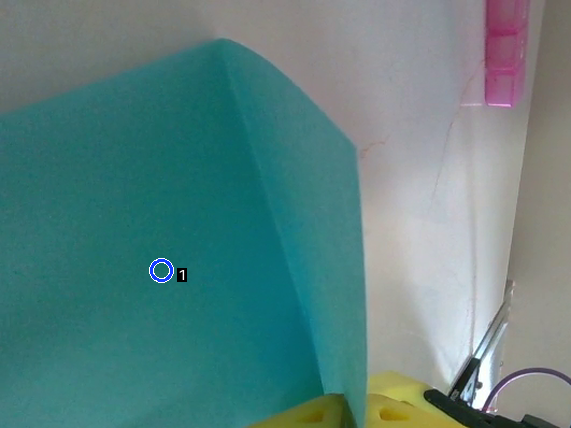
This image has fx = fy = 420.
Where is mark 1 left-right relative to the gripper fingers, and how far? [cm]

5.2 cm to the left

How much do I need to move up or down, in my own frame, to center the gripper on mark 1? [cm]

1.9 cm up

